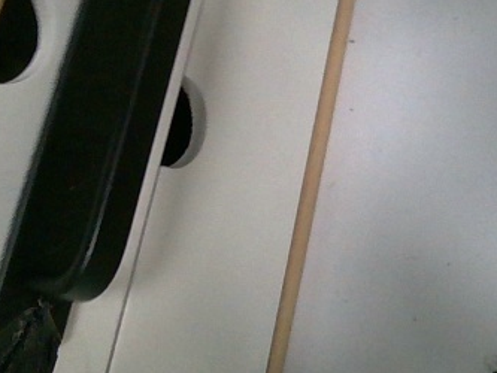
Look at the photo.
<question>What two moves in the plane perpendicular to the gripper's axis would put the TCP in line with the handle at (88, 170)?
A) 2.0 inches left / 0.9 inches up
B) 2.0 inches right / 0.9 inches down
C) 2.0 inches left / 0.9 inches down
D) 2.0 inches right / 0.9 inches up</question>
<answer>C</answer>
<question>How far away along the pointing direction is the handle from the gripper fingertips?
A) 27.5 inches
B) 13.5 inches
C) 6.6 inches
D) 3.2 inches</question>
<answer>D</answer>
